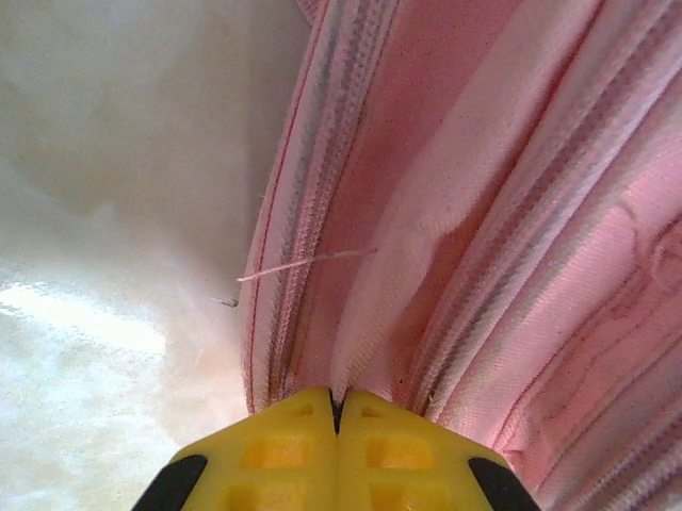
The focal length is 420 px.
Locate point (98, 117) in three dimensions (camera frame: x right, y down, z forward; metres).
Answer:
(-0.049, -0.029, 0.086)

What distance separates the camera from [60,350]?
103mm

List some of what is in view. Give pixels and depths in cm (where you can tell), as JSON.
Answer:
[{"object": "loose thread", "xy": [282, 267]}, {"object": "pink bag", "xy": [512, 213], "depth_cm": 9.8}, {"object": "pale tabletop", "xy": [117, 213], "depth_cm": 9.6}]

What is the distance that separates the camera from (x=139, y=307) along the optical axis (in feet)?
0.36

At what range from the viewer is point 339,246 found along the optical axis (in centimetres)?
10.6

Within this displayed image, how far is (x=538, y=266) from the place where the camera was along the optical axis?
0.10 meters

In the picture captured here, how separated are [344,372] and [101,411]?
7.4 cm

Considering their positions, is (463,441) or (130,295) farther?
(130,295)

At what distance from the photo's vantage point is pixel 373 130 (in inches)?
3.93

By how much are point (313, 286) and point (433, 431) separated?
0.05m

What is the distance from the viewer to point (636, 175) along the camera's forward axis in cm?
10.1

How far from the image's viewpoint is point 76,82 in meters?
0.08

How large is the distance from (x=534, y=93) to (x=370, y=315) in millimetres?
62

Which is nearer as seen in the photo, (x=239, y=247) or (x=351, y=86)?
(x=351, y=86)

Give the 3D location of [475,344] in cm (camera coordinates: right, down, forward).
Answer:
(3.6, 2.2, 10.7)

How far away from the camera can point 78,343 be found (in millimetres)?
105

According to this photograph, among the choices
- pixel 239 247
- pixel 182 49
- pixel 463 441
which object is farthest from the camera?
pixel 239 247

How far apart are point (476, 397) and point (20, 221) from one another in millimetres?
119
